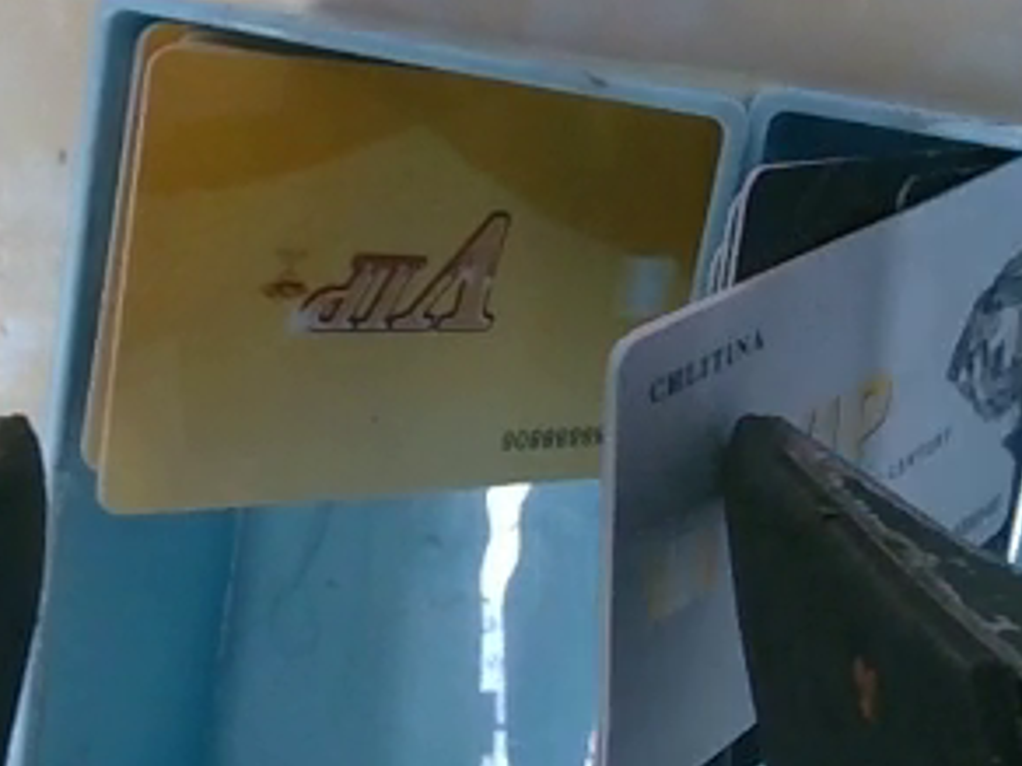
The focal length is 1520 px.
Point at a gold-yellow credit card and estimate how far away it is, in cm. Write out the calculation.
Location: (407, 229)
Endpoints: (369, 494), (434, 72)
Size in pixels = sqrt((434 - 369)^2 + (494 - 72)^2) = 427 px
Real size: about 5.3 cm
Distance = focal length * real size / size in pixels = 1520 * 5.3 / 427 = 18.9 cm
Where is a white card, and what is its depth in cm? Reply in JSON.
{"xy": [841, 348], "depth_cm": 15.2}
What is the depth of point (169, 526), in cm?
22.3
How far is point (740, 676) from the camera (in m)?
0.151
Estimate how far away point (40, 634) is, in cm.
19.0
